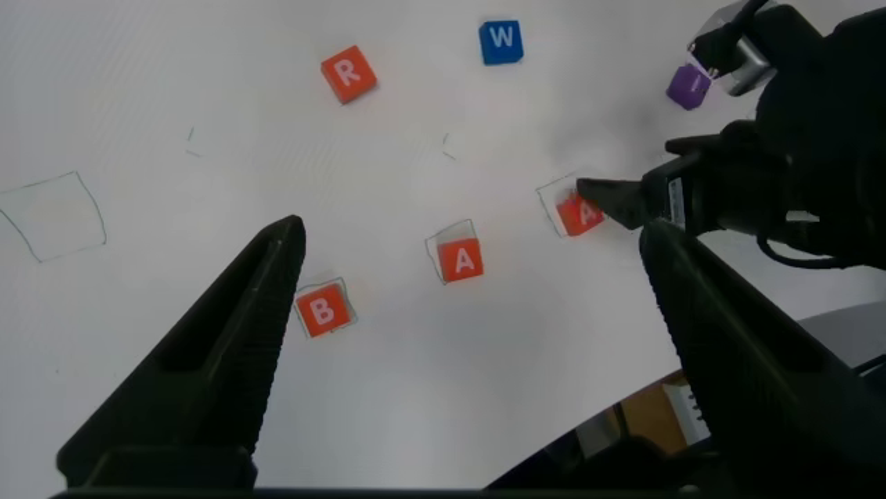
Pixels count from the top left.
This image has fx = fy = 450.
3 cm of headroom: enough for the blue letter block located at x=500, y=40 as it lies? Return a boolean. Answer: true
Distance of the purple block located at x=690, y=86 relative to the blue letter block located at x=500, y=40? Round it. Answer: 19 cm
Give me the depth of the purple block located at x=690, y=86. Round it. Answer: 40 cm
